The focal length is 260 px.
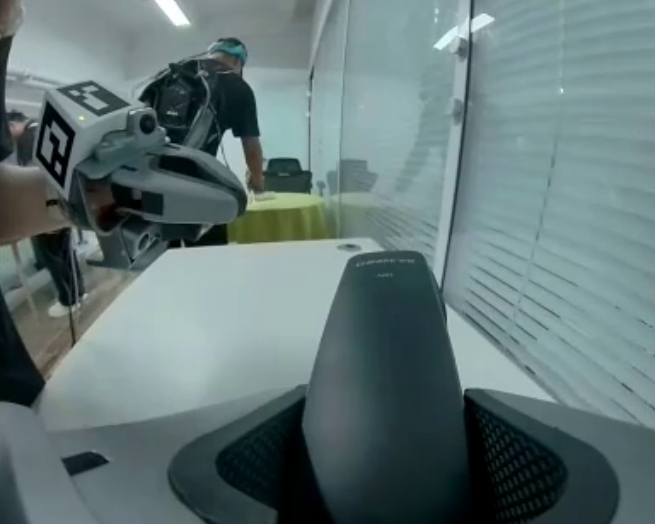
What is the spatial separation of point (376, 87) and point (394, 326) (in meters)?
0.885

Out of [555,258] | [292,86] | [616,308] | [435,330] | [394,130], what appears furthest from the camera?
[292,86]

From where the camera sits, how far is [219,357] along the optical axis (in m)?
0.323

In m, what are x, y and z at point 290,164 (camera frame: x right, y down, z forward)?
(-0.365, -0.909, 2.389)

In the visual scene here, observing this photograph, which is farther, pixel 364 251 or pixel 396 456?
pixel 364 251

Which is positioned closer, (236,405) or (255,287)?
(236,405)

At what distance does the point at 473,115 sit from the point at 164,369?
55.5 cm

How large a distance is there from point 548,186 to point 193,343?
1.630 feet

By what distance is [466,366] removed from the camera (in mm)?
273

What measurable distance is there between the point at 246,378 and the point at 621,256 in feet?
1.361

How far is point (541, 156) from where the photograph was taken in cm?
22.1

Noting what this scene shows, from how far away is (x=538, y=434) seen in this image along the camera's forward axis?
4.6 centimetres

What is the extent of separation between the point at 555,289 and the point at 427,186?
1.057 ft

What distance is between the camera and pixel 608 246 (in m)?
0.155

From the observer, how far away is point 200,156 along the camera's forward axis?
20.5 centimetres

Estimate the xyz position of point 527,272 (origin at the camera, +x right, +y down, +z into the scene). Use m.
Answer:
(0.249, 0.014, 0.261)

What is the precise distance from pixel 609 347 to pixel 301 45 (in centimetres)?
477.6

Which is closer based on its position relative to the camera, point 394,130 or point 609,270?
point 609,270

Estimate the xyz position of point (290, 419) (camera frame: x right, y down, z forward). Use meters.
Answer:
(-0.015, 0.054, 0.084)

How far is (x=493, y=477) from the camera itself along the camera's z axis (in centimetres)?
5.8

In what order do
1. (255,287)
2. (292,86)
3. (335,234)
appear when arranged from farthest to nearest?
(292,86)
(335,234)
(255,287)

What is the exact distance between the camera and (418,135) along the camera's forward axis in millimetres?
494

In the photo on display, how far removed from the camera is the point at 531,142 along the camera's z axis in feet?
0.760
